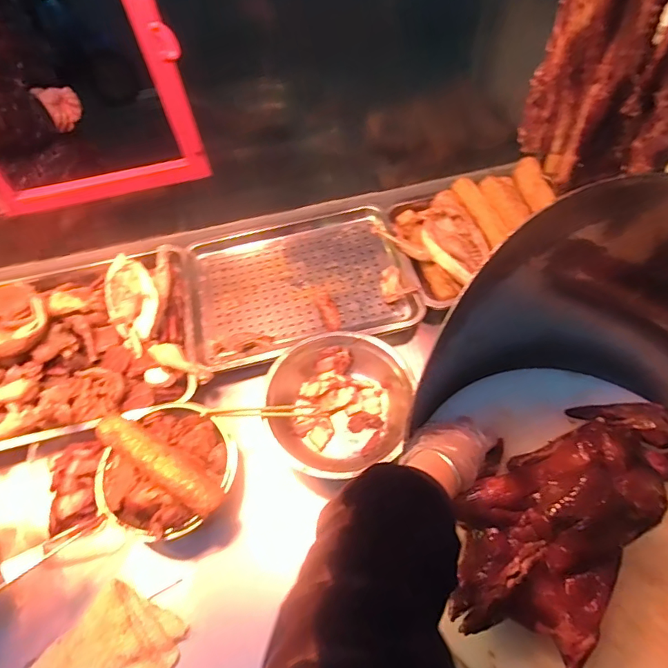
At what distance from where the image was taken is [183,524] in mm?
603

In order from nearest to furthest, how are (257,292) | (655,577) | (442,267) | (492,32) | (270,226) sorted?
(655,577), (442,267), (257,292), (270,226), (492,32)

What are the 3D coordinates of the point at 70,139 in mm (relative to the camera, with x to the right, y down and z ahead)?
(-701, -516, 1243)

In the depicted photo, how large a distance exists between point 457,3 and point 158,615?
133.3 centimetres

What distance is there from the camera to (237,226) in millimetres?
948

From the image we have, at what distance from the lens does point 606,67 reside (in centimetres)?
40.8

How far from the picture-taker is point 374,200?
0.939m

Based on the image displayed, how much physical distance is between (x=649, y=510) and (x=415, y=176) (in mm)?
726

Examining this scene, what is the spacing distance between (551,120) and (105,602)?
2.478 ft

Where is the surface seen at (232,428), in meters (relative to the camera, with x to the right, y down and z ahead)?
(-0.210, 0.194, 0.964)

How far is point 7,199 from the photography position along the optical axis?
0.735 m

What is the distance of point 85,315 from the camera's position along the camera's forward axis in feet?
2.657

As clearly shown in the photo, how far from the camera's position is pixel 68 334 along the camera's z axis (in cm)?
80.4

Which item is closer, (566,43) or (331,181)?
(566,43)

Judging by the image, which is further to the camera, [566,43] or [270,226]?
[270,226]

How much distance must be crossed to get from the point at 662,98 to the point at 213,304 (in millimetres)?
681

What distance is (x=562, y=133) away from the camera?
462 mm

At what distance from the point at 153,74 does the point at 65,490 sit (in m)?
0.591

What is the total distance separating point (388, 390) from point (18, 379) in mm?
607

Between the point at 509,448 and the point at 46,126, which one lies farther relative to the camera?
the point at 46,126

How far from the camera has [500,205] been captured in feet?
2.773

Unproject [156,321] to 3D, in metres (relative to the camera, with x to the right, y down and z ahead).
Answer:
(-0.292, -0.021, 0.770)

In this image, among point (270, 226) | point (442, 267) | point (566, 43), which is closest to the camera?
point (566, 43)
